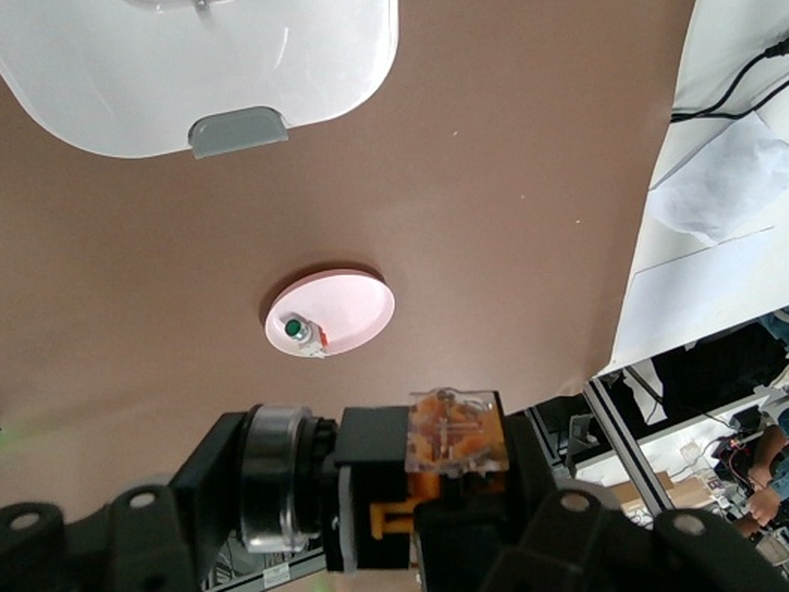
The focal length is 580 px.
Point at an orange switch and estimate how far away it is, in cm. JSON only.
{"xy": [453, 431], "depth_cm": 13.8}
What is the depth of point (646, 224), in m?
0.934
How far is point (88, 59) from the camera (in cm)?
33.2
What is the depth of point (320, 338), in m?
0.835
